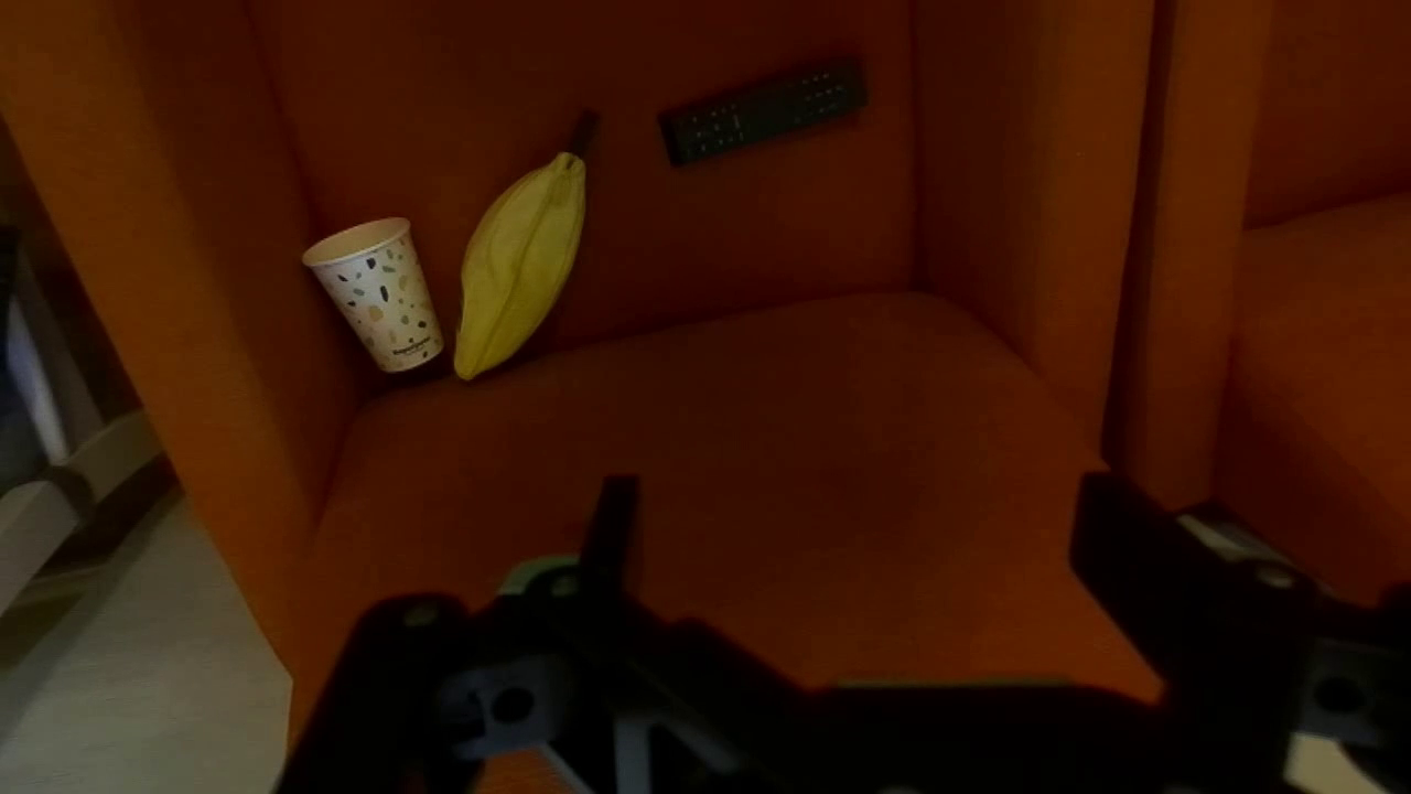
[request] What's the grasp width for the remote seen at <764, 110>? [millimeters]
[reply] About 46 millimeters.
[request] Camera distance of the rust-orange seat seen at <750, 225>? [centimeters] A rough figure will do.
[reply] About 77 centimeters.
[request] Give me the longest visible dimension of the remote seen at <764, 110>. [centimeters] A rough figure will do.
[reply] About 18 centimeters.
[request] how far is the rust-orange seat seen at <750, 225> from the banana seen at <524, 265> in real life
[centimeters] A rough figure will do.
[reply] About 22 centimeters.
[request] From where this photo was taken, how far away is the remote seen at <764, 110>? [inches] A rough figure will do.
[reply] About 28 inches.
